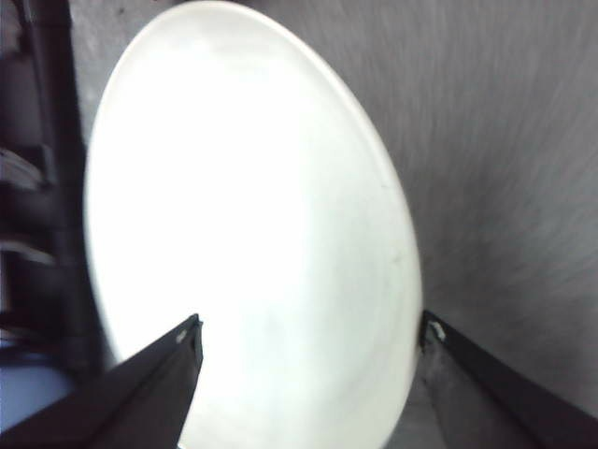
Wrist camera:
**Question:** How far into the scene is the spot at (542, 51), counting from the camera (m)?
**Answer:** The camera is 0.123 metres from the spot at (542, 51).

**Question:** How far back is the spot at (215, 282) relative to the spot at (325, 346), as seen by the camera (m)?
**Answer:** Estimated 0.045 metres.

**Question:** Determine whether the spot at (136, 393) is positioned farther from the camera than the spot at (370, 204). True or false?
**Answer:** False.

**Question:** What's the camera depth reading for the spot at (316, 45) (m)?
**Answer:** That's 0.166 metres.

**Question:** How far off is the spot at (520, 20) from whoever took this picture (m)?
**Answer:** It's about 0.125 metres away.

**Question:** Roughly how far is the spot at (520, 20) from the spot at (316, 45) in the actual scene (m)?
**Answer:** About 0.073 metres, straight-line.

